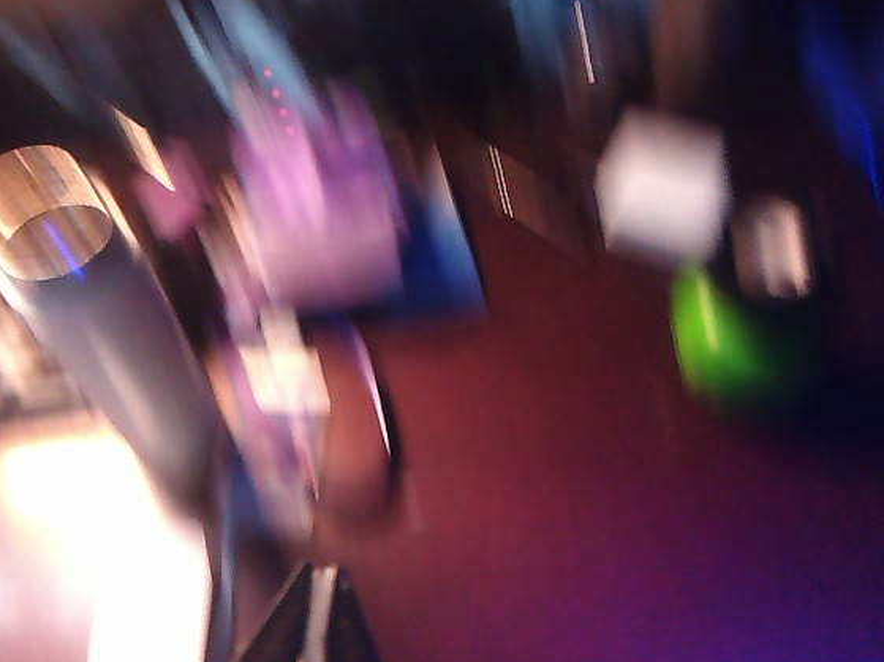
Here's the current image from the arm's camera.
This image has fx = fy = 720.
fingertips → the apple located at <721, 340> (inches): 14.9
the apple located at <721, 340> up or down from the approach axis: down
